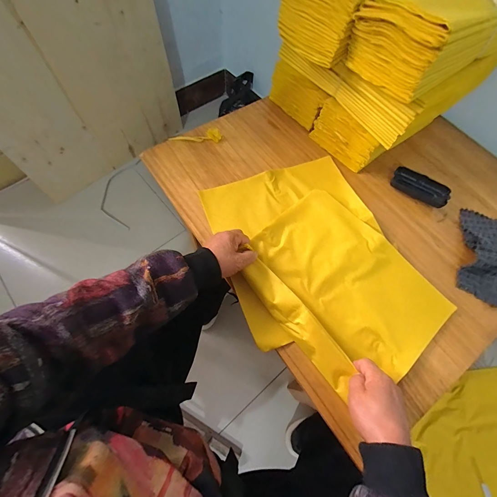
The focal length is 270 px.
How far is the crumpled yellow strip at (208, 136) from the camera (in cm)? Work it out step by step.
Edges: (168, 138), (221, 139)
True size ≈ 11.5 cm
Size in the image = √((221 − 168)² + (139 − 138)²) = 53 px
Depth = focal length × true size ÷ size in the image = 270 × 11.5 ÷ 53 = 58.6 cm
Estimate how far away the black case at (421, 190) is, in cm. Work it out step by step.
Edges: (393, 174), (449, 199)
True size ≈ 12.7 cm
Size in the image = √((449 − 393)² + (199 − 174)²) = 61 px
Depth = focal length × true size ÷ size in the image = 270 × 12.7 ÷ 61 = 56.2 cm
